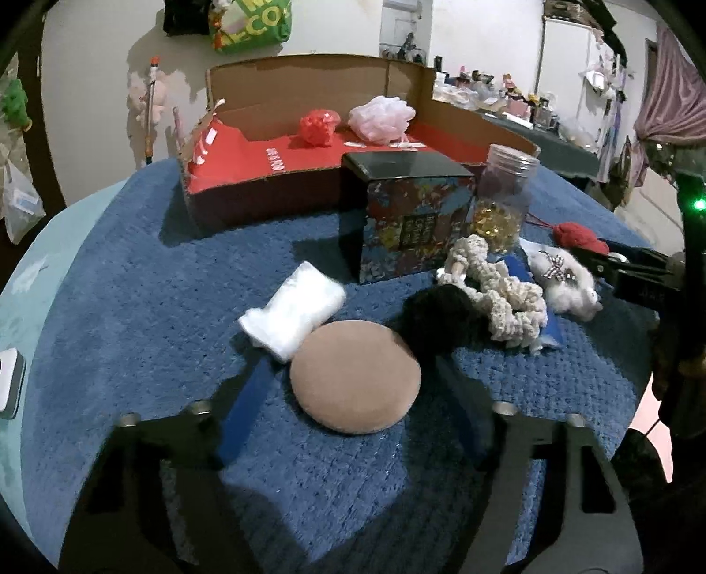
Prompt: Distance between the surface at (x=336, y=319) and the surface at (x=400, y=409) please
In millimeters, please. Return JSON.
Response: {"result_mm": 58}

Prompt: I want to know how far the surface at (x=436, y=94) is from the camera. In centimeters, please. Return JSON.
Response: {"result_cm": 90.1}

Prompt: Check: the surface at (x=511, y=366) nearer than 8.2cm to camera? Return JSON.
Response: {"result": false}

